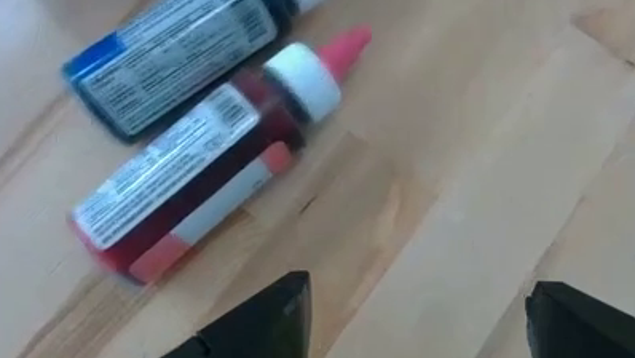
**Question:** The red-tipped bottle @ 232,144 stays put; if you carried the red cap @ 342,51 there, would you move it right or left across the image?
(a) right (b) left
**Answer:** (b)

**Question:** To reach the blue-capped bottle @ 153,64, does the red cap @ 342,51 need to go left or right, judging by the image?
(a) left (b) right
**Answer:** (a)

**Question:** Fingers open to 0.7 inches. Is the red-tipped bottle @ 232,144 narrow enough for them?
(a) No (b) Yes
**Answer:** (a)

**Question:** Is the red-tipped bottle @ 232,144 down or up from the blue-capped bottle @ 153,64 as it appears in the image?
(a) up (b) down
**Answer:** (b)

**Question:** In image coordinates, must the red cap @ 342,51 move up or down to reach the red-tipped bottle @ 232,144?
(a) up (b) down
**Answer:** (b)

